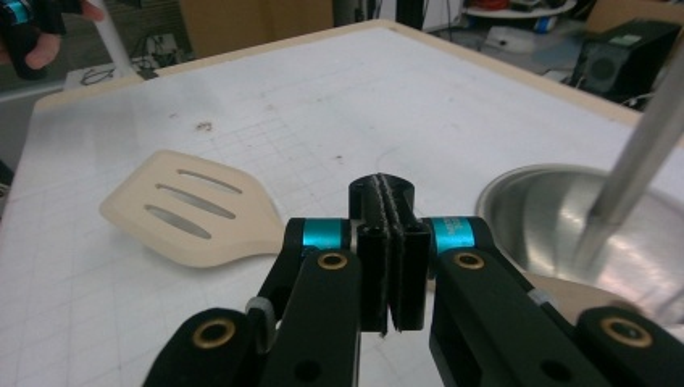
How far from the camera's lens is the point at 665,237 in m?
0.21

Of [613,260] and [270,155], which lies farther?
[270,155]

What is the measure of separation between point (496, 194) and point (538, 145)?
0.279 feet

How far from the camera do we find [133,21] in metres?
2.06

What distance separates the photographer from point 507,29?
230.7 centimetres

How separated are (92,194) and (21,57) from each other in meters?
0.14

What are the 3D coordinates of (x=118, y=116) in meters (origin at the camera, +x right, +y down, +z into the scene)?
(-0.254, -0.087, 0.397)

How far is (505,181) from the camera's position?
26.6cm

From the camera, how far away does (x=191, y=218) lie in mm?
222

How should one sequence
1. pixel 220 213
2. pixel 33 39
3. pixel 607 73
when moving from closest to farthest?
1. pixel 220 213
2. pixel 33 39
3. pixel 607 73

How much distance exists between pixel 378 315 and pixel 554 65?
2.31 m

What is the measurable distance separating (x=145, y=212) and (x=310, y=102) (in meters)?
0.22

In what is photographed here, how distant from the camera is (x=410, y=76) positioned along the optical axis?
1.407ft

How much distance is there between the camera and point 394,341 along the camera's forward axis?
0.18m

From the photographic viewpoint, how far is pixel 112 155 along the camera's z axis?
1.094 ft

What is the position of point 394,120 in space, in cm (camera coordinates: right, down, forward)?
(5.3, -7.3, 35.1)

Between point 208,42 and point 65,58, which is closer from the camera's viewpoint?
point 208,42
